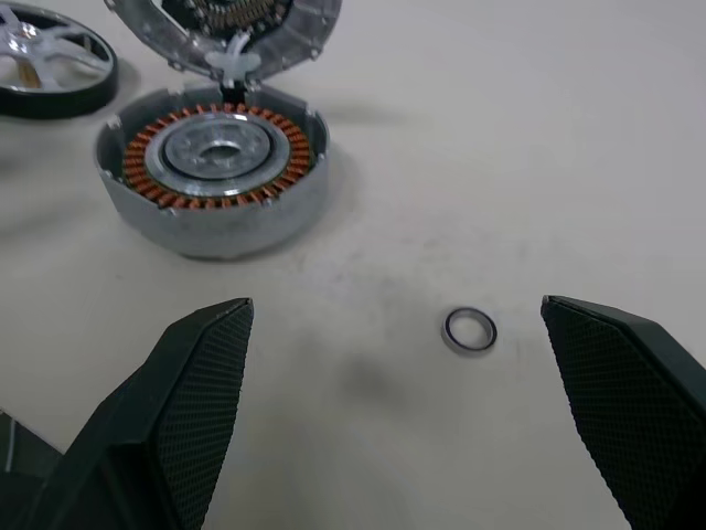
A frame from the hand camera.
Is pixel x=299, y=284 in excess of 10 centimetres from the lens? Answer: Yes
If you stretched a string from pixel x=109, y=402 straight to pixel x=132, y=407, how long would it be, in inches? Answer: 0.2 inches
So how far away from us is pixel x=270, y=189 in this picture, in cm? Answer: 17.7 centimetres
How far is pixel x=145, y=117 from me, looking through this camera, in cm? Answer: 20.2 centimetres
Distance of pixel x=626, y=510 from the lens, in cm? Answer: 7.2 centimetres
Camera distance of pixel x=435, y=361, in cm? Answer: 15.4 centimetres
